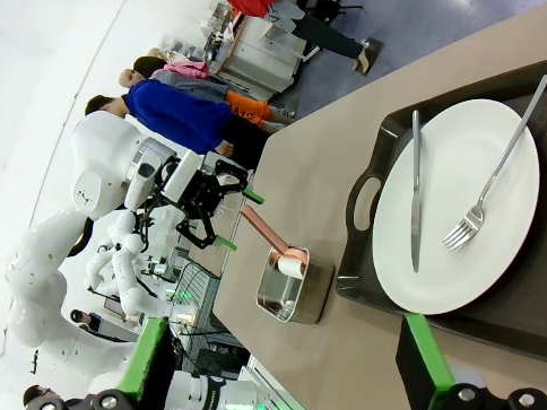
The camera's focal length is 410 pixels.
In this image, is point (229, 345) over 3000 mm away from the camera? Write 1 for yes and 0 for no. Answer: 0
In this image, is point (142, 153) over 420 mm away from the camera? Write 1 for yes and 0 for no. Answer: 1
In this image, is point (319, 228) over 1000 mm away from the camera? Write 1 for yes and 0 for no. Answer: 0
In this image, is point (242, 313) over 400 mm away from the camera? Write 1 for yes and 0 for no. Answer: 1
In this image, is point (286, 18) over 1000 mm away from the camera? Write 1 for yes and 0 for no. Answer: 1
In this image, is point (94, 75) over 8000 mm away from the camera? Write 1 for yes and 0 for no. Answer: 0
